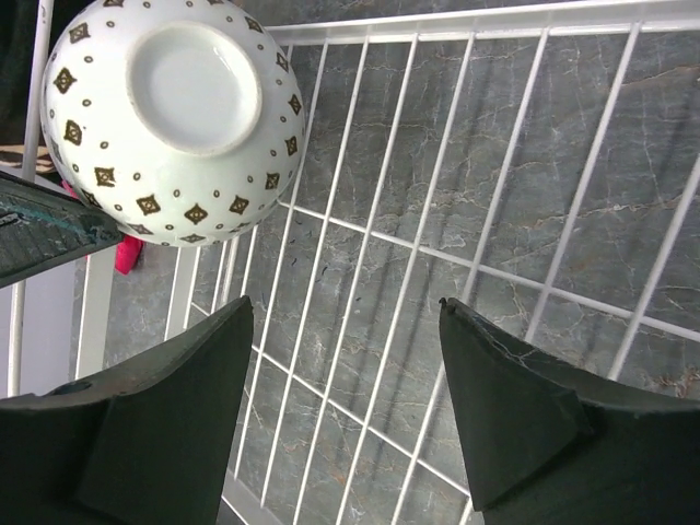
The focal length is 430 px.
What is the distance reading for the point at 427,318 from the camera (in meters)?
0.223

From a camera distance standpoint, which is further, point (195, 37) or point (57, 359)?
point (57, 359)

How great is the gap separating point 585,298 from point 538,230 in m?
0.034

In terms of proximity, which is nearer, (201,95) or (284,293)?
(201,95)

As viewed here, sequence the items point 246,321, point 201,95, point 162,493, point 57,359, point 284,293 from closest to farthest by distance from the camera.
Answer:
1. point 162,493
2. point 246,321
3. point 201,95
4. point 284,293
5. point 57,359

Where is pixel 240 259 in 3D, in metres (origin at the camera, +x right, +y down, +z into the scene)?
(-0.084, -0.003, 0.325)

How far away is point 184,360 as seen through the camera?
0.090m

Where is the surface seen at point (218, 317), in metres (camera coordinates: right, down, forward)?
(-0.038, 0.015, 0.122)

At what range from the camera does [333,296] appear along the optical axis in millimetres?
264

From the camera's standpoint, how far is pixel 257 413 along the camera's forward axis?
31.4cm

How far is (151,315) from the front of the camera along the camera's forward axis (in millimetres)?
419

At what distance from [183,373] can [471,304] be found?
15.2 centimetres

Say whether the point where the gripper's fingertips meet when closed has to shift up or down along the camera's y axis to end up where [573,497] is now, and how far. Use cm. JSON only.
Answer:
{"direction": "down", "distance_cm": 2.0}

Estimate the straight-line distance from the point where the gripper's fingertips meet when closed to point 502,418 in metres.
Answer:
0.071

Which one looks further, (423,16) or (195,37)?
(423,16)

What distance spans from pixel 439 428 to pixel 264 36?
0.204 meters

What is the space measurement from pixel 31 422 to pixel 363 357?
0.695 ft

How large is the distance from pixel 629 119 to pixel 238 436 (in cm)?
31.9

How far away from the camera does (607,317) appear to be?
17.0 cm

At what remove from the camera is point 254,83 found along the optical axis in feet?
0.545

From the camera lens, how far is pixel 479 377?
104 mm

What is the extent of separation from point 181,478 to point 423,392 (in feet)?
0.521

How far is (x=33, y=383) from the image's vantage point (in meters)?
0.614

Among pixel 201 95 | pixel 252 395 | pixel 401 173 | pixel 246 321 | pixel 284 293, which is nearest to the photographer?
pixel 246 321

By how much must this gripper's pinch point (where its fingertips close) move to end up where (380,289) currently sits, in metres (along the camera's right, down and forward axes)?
(0.019, -0.002, 0.092)

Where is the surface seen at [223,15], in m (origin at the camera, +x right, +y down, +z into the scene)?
(-0.051, -0.100, 0.171)

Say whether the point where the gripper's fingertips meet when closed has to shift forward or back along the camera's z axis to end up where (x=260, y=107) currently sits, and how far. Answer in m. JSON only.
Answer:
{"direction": "forward", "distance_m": 0.021}
